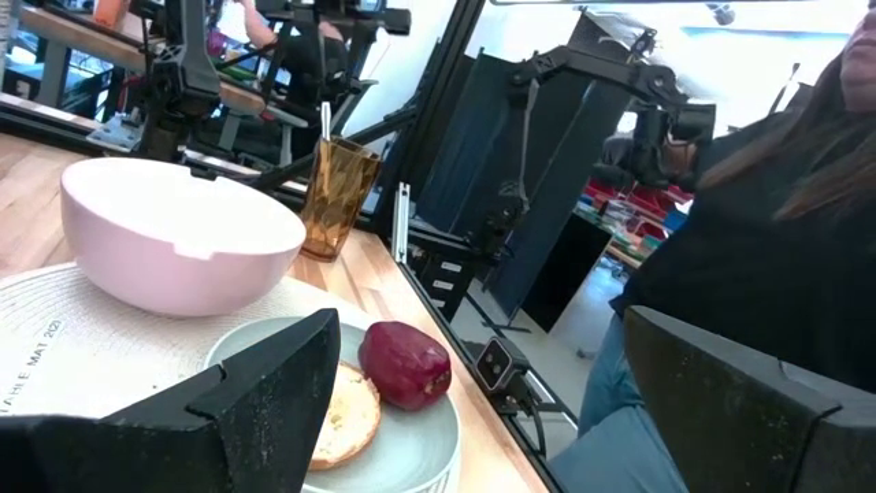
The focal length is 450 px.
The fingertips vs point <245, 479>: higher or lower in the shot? The fingertips are higher in the shot.
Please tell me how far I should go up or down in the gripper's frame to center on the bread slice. The gripper's vertical error to the bread slice, expressed in its own frame, is 6.3 inches down.
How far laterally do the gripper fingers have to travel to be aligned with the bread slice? To line the gripper up with the bread slice, it needs to move 2.9 inches left.
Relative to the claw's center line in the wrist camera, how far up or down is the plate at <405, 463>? In the gripper frame, the vertical correction needed to align with the plate is 7.9 inches down.
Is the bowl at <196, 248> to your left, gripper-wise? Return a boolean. True
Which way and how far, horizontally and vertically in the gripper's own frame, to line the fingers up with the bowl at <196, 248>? To center the bowl at <196, 248> on the tool axis, the gripper moves 7.2 inches left and 1.9 inches down.
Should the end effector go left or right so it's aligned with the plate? With the gripper as reference, the plate sits to the left.
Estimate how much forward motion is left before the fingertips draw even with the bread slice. The axial distance from the jaws to the bread slice is 5.8 inches.
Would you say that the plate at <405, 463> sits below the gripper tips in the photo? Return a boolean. True.
